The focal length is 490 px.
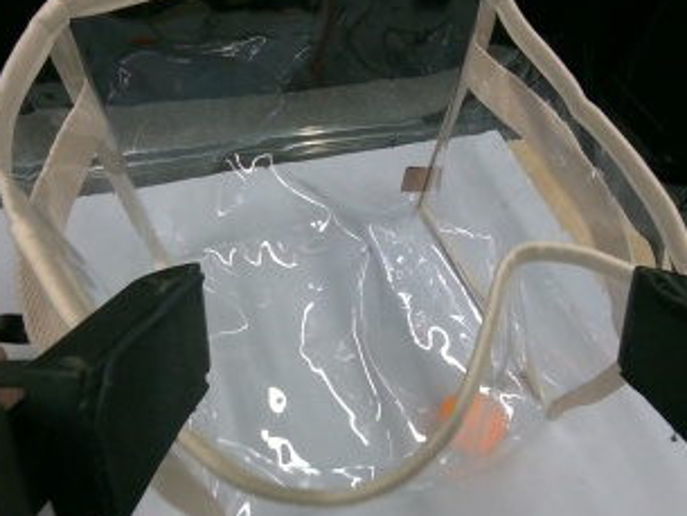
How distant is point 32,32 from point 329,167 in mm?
278

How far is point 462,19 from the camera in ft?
0.987

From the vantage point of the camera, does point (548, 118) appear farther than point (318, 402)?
No

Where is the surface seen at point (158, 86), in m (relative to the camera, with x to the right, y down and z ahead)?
(-0.105, -0.098, 0.285)

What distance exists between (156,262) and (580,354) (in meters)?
0.331

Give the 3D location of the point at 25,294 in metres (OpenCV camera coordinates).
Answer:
(-0.114, 0.013, 0.183)

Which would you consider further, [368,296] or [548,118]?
[368,296]

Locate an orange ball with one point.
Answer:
(474, 422)

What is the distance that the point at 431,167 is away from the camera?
38.2 centimetres

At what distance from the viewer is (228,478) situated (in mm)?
107

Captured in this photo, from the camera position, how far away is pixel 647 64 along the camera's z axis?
4.199 feet

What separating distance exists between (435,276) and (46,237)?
0.970ft

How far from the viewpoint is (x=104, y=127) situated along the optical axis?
24.3 cm

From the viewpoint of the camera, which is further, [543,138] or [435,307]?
[435,307]

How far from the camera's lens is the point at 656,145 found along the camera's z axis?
4.613 feet

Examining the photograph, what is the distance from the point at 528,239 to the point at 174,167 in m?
0.299

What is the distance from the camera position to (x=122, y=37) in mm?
243

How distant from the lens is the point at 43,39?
195 mm
